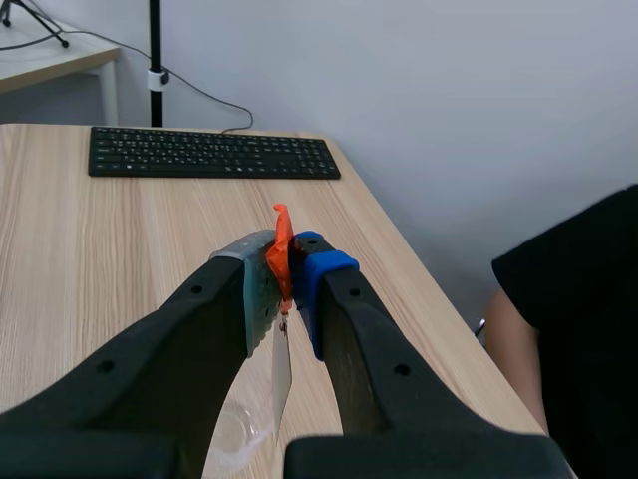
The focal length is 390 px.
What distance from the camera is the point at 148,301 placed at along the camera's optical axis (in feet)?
1.47

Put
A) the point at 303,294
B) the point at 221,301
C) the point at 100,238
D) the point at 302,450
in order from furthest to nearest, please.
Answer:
the point at 100,238
the point at 303,294
the point at 221,301
the point at 302,450

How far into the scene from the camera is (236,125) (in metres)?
0.90

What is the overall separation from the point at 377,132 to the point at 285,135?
0.19 metres

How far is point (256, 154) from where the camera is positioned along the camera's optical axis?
69.9 cm

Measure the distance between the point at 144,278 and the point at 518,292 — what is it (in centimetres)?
52.4

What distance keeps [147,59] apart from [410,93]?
610 millimetres

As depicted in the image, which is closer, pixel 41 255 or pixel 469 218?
pixel 41 255

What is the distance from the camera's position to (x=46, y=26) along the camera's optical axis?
826mm

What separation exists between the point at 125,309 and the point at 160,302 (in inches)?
1.50

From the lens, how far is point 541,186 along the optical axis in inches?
29.75

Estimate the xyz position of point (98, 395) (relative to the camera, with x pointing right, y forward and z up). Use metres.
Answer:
(-0.034, 0.057, -0.023)

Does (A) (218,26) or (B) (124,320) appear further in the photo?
(A) (218,26)

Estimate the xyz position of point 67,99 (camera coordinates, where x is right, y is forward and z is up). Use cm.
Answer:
(-60.0, 89.8, 32.2)

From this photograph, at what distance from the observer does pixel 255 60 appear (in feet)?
2.61

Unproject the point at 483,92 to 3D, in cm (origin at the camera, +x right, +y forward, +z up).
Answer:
(28.6, 69.5, 26.1)

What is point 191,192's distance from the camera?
60.3 cm

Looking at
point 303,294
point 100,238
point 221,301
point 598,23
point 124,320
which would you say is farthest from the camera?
point 598,23

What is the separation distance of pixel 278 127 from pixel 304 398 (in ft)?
2.03

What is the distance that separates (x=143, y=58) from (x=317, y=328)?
3.261ft

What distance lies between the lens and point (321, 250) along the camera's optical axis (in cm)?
11.0

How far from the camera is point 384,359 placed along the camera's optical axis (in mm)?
68

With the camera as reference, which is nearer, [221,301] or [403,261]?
[221,301]
